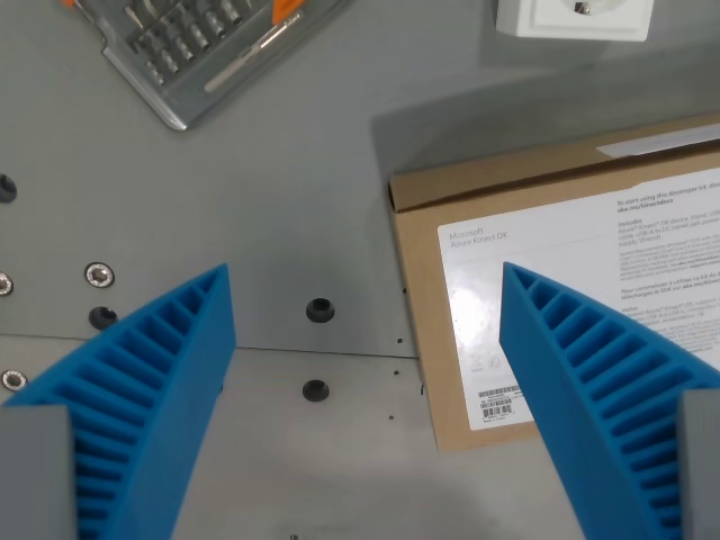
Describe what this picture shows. Two blue ribbed gripper fingers reach over a grey table with a labelled cardboard box, a case of screwdriver bits and a white socket on it.
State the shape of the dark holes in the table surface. Round
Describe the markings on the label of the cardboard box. The white label has printed text in dark lettering and a small barcode near its bottom edge.
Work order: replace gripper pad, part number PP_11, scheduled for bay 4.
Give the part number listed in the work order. PP_11
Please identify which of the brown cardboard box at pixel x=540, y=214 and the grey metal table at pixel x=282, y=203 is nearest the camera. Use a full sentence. When the brown cardboard box at pixel x=540, y=214 and the grey metal table at pixel x=282, y=203 are compared by distance to the camera, the closer is the brown cardboard box.
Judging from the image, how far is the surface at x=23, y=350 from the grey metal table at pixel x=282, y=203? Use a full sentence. The surface at x=23, y=350 and the grey metal table at pixel x=282, y=203 sit about 197 mm from each other.
